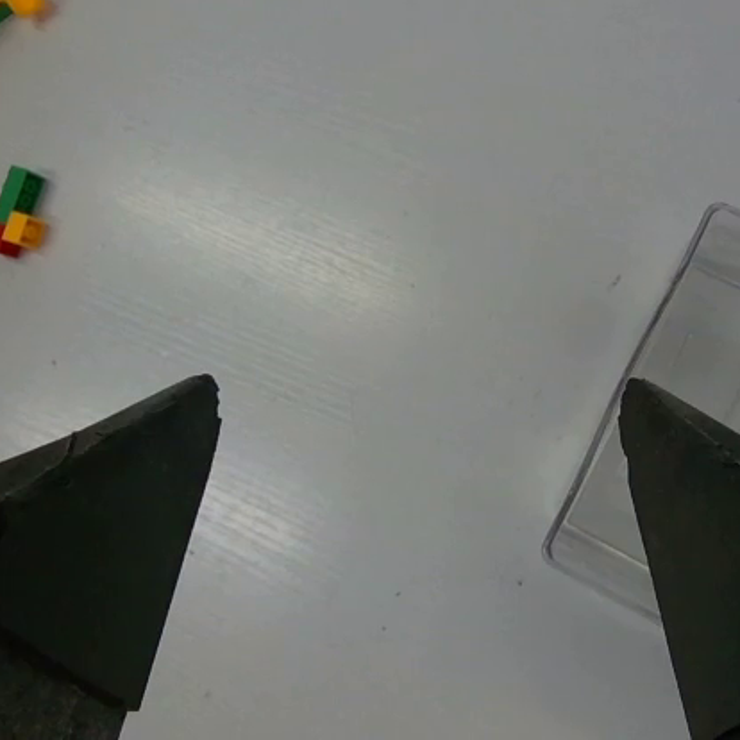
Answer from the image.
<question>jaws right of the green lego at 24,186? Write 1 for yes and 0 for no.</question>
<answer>1</answer>
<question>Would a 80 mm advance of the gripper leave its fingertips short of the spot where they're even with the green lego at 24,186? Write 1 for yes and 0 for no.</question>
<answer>1</answer>
